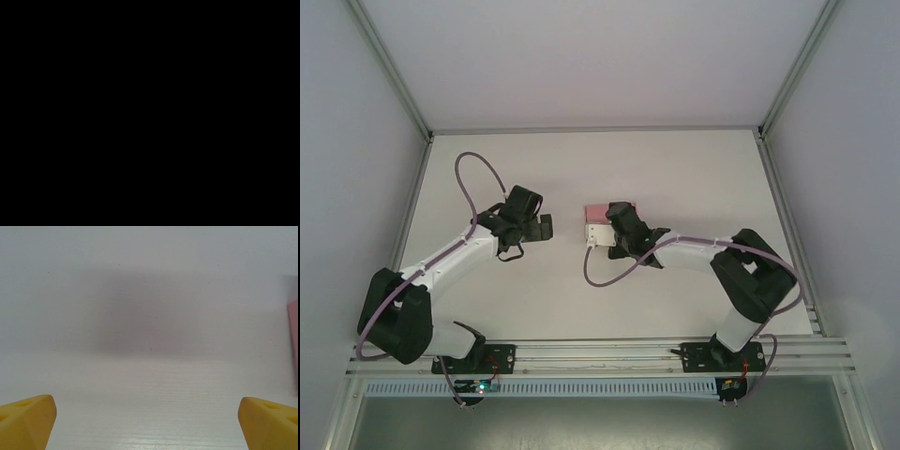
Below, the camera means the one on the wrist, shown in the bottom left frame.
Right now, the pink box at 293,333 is 189 mm from the gripper tips.
